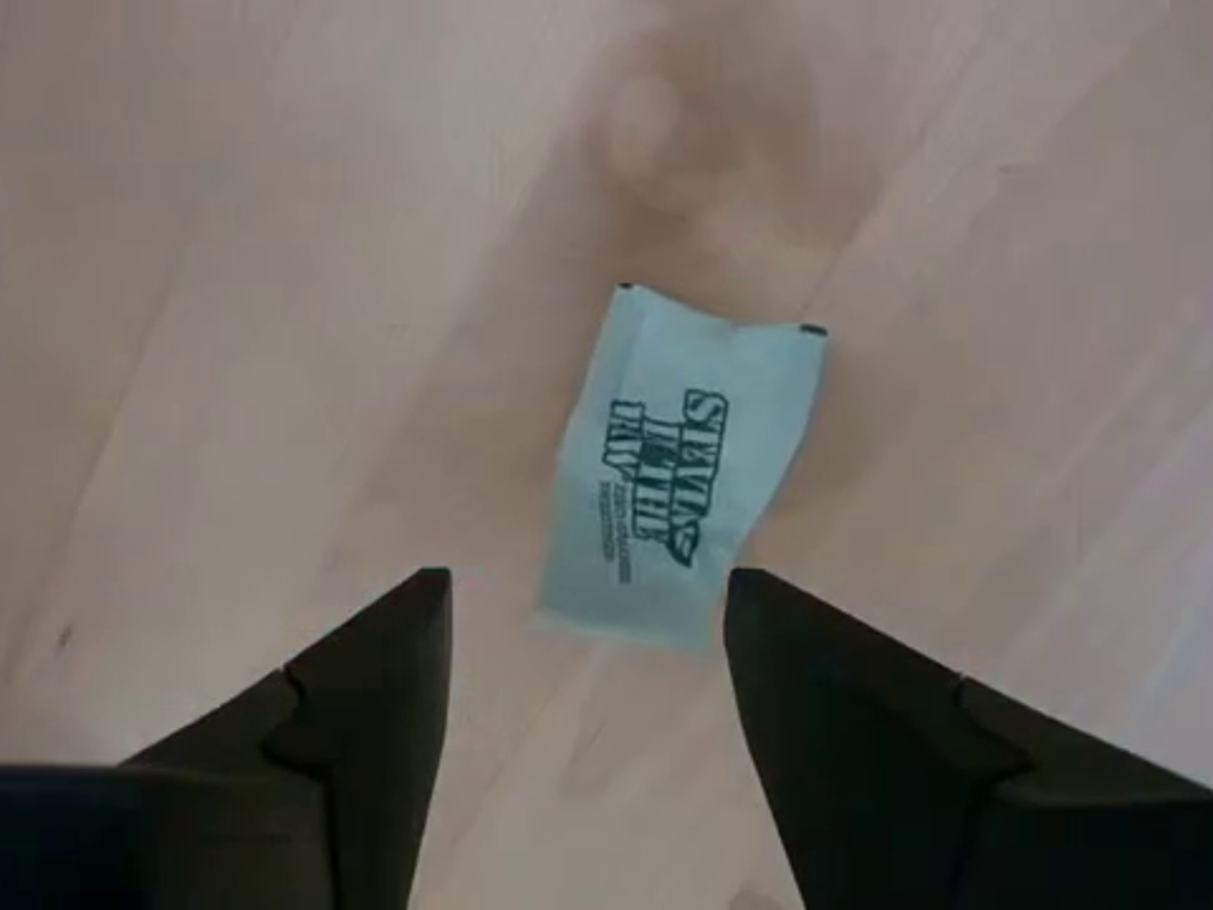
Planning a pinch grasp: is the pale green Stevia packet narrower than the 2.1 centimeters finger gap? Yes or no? no
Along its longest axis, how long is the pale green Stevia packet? about 5.4 centimeters
